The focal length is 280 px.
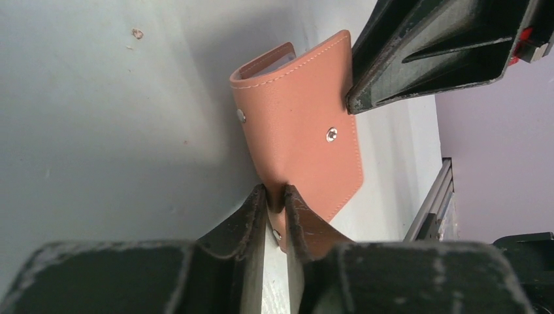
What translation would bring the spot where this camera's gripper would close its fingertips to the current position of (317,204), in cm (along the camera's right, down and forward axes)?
(2.4, 0.9, 1.3)

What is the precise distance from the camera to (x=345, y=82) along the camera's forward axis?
15.0cm

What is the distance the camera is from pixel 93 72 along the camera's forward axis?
0.321 ft

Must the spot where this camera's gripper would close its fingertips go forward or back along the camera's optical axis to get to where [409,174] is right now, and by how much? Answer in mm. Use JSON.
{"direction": "forward", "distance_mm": 227}

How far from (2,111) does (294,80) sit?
0.326 feet

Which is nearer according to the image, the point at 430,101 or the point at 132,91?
the point at 132,91

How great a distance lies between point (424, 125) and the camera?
45.1 centimetres

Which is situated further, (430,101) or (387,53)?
(430,101)

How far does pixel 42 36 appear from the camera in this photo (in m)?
0.088

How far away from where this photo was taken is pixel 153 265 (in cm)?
3.2

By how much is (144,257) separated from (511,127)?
665mm

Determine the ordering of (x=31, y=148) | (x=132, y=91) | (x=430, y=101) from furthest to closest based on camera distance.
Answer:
(x=430, y=101) > (x=132, y=91) > (x=31, y=148)

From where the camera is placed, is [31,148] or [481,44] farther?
[481,44]

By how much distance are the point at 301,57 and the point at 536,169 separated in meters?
0.616

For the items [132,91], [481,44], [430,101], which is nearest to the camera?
[132,91]

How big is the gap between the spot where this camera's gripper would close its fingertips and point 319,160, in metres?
0.029

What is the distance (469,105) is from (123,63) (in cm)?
62.0

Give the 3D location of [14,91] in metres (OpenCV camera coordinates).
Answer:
(-0.078, -0.020, 0.082)

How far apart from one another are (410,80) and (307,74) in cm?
6.3

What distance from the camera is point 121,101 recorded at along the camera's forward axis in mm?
104

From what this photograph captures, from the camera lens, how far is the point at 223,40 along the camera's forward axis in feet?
0.469

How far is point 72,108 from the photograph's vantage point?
9.3 centimetres

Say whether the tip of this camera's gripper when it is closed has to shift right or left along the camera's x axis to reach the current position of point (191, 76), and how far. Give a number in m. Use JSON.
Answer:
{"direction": "left", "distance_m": 0.038}

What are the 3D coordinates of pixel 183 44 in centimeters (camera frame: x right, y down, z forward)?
(-4.2, -5.1, 12.6)

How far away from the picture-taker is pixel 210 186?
0.437 feet

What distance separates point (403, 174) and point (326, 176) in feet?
0.775

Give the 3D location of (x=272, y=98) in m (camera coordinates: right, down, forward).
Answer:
(-0.002, -0.025, 0.118)
